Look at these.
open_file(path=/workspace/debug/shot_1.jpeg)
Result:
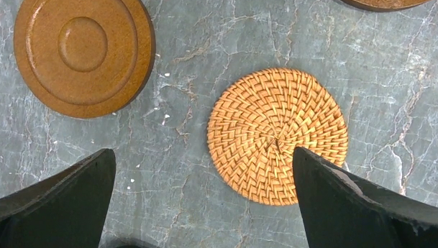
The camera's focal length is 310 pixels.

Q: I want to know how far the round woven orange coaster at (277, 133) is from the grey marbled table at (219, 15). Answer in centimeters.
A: 9.4
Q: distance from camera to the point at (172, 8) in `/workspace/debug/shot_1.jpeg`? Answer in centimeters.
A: 22.2
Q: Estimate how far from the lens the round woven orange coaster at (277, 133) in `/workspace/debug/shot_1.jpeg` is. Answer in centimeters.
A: 22.3
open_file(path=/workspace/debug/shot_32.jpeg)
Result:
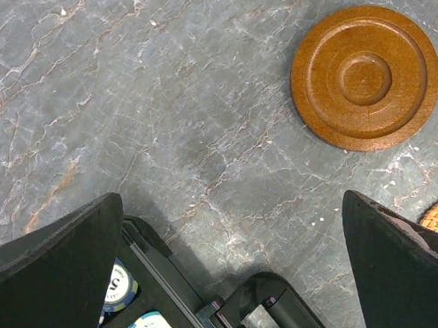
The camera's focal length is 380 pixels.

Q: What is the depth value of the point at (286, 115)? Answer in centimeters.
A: 29.9
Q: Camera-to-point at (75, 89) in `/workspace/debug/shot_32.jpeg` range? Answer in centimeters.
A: 32.4
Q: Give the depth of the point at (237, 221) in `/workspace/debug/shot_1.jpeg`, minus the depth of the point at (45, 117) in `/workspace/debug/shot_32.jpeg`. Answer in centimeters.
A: -8.3
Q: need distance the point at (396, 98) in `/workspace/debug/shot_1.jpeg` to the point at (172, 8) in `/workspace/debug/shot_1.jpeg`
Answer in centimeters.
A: 16.8
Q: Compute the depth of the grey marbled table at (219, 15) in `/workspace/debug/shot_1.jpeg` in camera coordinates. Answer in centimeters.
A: 21.9
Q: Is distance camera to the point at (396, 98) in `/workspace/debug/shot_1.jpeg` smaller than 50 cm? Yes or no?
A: Yes.
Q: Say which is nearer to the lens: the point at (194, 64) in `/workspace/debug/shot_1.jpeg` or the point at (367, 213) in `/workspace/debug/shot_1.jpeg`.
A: point at (367, 213) in `/workspace/debug/shot_1.jpeg`
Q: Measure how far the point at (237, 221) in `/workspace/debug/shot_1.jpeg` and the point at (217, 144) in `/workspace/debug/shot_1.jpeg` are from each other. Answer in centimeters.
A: 6.4
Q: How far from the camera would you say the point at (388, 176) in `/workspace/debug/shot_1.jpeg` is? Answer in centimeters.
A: 22.5
